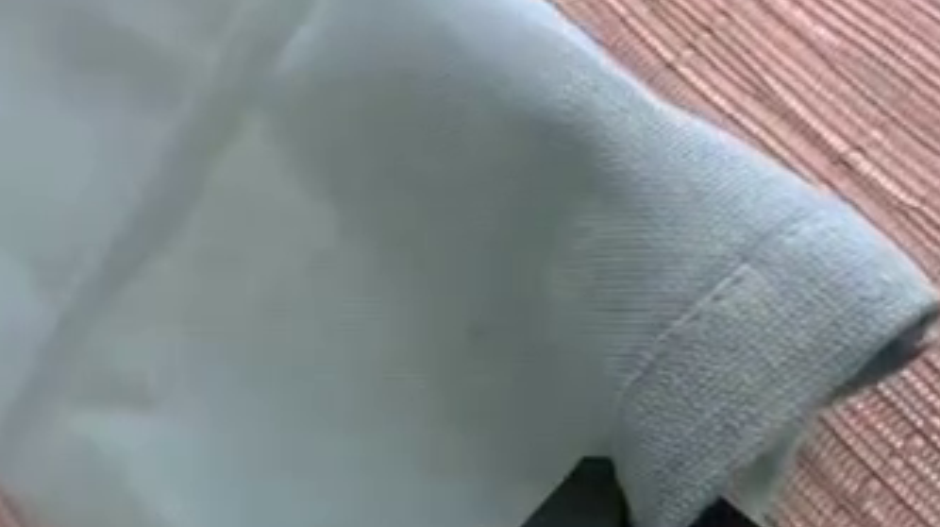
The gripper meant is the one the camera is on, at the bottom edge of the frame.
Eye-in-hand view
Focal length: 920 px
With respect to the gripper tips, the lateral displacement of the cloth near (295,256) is 0.060 meters left.
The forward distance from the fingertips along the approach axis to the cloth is 0.067 meters.
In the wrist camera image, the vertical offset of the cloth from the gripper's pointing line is 0.014 meters up.
